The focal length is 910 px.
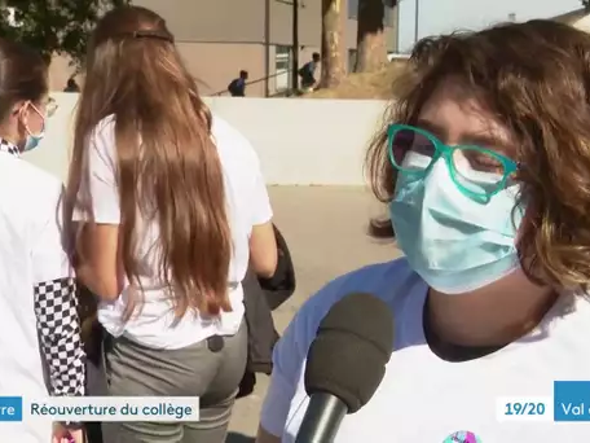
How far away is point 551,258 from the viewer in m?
1.36

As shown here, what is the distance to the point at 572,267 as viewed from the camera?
1.36m

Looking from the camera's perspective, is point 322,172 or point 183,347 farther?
point 322,172

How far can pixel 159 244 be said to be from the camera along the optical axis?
2.47 m

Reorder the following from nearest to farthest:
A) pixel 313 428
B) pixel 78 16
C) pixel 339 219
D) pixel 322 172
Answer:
1. pixel 313 428
2. pixel 339 219
3. pixel 322 172
4. pixel 78 16

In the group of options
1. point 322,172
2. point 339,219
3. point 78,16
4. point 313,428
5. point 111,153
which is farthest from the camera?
point 78,16

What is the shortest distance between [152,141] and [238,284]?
1.77ft

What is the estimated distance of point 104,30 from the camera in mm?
2590

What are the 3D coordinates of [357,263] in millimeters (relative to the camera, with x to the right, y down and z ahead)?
(544, 365, 7904)

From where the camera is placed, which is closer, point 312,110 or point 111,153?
point 111,153

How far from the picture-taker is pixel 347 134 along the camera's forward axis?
1214 centimetres

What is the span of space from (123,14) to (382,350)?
1590mm

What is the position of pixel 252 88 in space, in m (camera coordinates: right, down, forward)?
(-1.50, -4.73, 32.51)

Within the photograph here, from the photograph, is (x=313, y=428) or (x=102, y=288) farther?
(x=102, y=288)

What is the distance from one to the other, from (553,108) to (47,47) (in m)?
19.5

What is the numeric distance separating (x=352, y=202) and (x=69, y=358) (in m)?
8.50

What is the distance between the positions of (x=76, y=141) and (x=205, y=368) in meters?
0.74

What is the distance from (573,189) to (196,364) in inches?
59.8

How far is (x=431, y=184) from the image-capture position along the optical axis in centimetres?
148

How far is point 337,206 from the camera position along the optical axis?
34.9ft

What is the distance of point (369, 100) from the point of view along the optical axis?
1249 cm

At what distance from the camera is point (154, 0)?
3141 centimetres

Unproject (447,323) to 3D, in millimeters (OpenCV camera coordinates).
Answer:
(253, 169, 1515)
